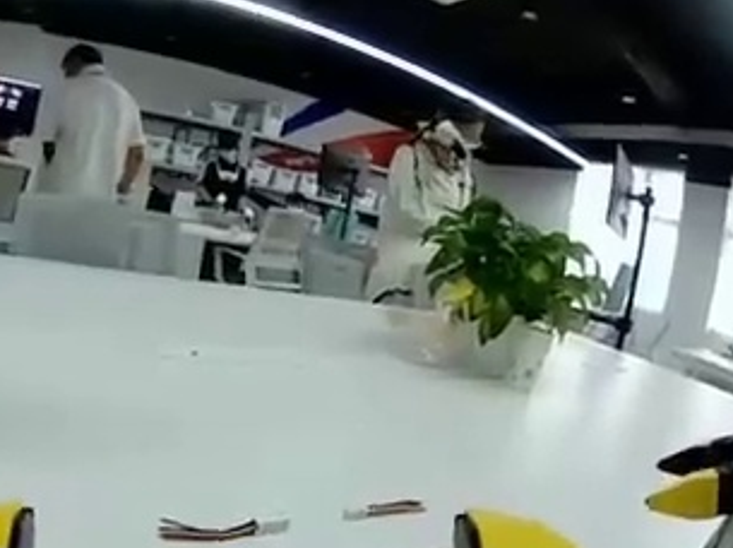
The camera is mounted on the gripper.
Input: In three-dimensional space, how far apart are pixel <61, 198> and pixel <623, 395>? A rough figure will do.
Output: Approximately 145 centimetres.
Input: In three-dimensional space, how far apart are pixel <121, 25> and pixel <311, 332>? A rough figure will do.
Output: Approximately 548 centimetres.
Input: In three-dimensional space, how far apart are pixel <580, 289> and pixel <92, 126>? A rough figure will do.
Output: Approximately 228 centimetres.
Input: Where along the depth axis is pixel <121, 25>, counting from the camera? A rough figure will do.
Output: It's about 479 centimetres away.
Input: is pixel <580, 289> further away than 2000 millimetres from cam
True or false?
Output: false
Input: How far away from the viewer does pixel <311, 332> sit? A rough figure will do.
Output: Approximately 97 centimetres.
